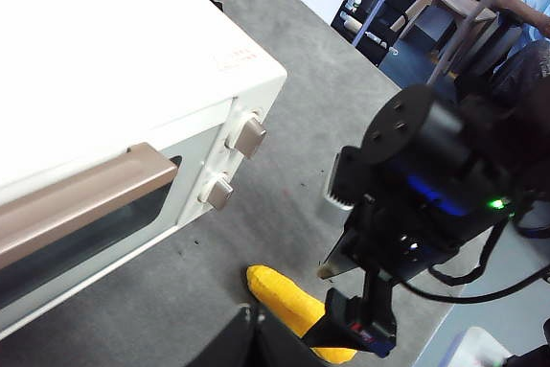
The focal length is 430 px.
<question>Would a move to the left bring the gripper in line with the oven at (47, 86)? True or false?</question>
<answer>True</answer>
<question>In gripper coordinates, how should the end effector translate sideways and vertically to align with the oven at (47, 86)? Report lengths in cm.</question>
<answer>Left by 11.2 centimeters, then up by 6.1 centimeters</answer>
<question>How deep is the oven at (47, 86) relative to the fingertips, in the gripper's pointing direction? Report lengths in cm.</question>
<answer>14.1 centimeters</answer>
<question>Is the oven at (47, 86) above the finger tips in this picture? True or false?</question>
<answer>True</answer>
